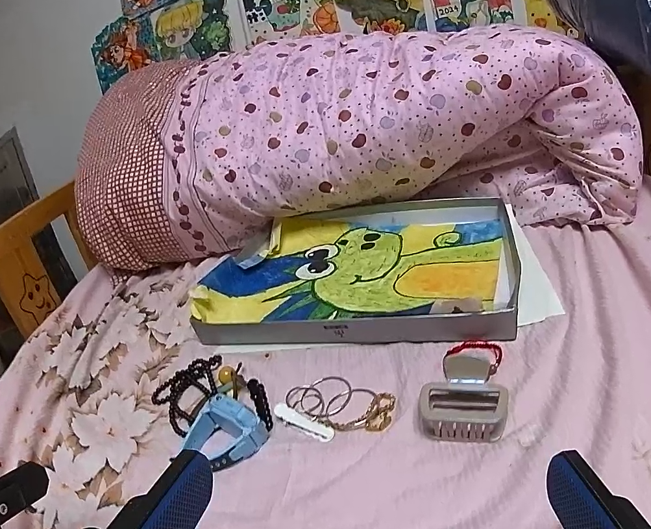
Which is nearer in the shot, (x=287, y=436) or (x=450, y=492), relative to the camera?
(x=450, y=492)

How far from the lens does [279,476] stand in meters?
0.259

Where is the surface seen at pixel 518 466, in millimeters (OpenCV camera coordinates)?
(122, 126, 208)

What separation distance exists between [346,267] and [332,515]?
325 mm

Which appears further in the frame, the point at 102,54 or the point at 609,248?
the point at 102,54

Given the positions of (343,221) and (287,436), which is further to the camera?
(343,221)

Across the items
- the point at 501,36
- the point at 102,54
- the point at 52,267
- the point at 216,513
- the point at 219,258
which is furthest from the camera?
the point at 52,267

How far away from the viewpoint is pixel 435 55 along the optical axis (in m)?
0.483

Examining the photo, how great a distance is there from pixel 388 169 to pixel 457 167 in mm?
123

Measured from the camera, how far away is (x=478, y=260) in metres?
0.440

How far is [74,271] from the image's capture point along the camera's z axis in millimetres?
1521

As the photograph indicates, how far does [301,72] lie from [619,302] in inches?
20.93

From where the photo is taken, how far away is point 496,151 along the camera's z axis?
53.0 cm

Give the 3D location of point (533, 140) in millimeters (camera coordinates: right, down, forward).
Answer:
(288, -192, 503)

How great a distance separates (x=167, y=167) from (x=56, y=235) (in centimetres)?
121.9

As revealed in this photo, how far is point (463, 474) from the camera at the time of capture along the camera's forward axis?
0.219 meters

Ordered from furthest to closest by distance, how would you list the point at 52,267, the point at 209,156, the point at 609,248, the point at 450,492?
the point at 52,267, the point at 209,156, the point at 609,248, the point at 450,492

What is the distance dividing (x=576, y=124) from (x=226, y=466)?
1.760ft

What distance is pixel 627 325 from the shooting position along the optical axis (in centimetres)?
27.0

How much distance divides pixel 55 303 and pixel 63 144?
0.934 metres

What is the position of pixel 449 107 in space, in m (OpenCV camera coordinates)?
(0.143, -0.198, 0.447)

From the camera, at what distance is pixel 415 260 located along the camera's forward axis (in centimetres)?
47.5

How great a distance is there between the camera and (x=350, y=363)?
0.352m
